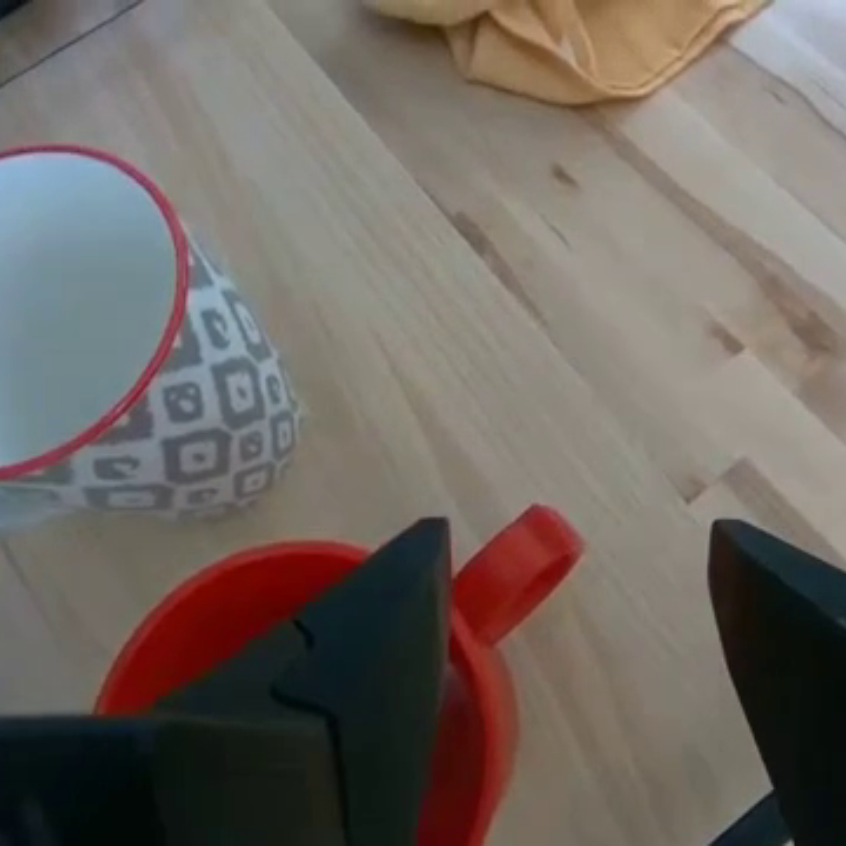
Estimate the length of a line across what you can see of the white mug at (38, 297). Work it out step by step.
True size ≈ 8.9 cm
Endpoints: (27, 150), (55, 513)
Size in pixels = sqrt((55 - 27)^2 + (513 - 150)^2) = 364 px
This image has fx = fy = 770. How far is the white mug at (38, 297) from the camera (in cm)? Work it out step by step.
Depth = focal length * true size / size in pixels = 770 * 8.9 / 364 = 18.8 cm
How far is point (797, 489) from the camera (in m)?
0.40
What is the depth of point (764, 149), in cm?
46.4
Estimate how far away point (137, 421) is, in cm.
17.3
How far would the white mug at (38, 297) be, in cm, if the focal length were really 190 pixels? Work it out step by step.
Depth = focal length * true size / size in pixels = 190 * 8.9 / 364 = 4.6 cm
